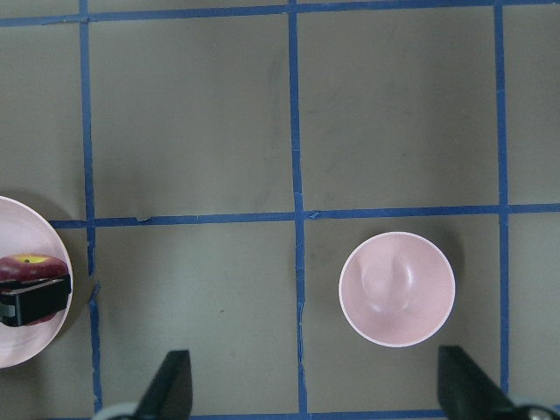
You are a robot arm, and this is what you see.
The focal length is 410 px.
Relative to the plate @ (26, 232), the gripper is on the right.
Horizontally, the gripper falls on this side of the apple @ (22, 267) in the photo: right
